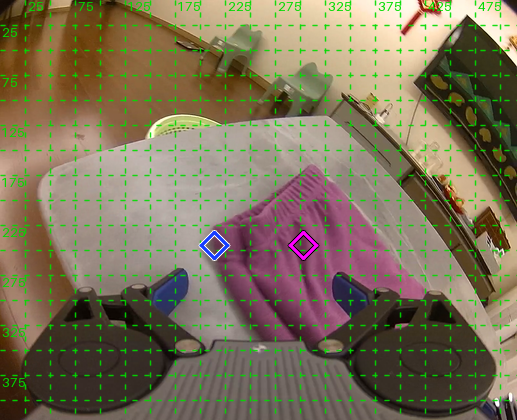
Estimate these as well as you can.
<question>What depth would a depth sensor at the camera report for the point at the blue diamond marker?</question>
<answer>0.181 metres</answer>
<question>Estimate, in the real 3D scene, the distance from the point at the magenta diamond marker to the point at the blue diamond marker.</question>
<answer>0.069 metres</answer>
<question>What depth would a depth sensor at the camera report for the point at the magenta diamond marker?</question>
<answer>0.188 metres</answer>
